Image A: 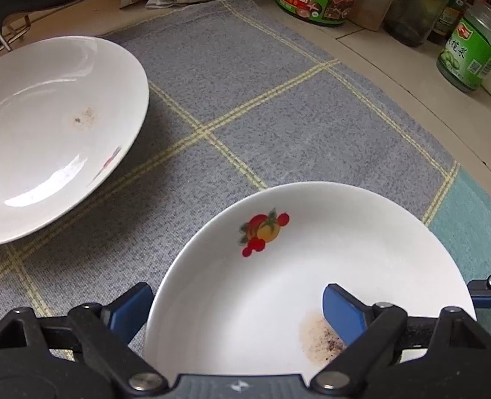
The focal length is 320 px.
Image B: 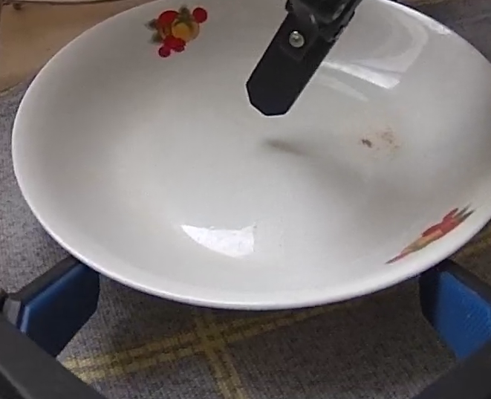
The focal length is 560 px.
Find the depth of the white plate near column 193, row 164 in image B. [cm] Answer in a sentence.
Judging by eye, the white plate near column 193, row 164 in image B is 18.8 cm from the camera.
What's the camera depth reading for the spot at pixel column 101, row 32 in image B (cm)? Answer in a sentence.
The distance between the camera and the spot at pixel column 101, row 32 in image B comes out to 19.9 cm.
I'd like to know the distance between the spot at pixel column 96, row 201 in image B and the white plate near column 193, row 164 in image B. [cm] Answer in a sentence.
The direct distance between the spot at pixel column 96, row 201 in image B and the white plate near column 193, row 164 in image B works out to 3.9 cm.
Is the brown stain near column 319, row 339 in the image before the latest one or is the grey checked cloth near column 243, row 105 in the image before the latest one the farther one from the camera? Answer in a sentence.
Of the brown stain near column 319, row 339 in the image before the latest one and the grey checked cloth near column 243, row 105 in the image before the latest one, the more remote from the camera is the grey checked cloth.
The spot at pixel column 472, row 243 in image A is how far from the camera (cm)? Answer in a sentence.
From where the picture was taken, the spot at pixel column 472, row 243 in image A is about 21.2 cm away.
